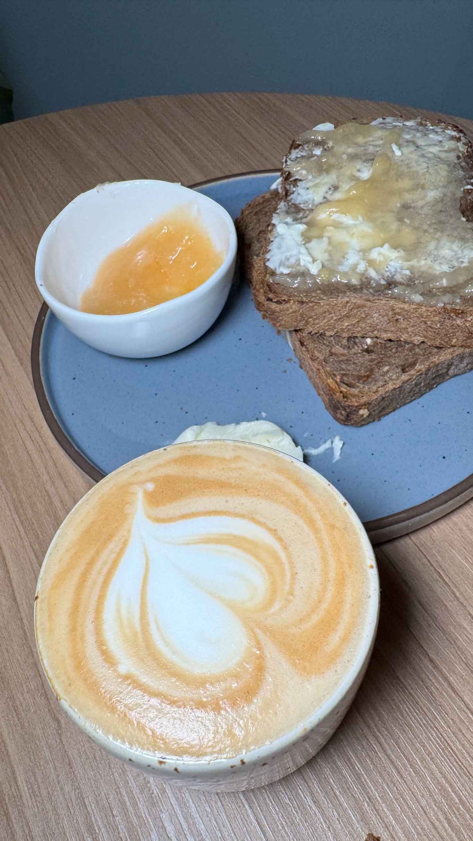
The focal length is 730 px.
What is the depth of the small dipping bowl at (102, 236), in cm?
32.5
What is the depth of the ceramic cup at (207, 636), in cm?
18.1
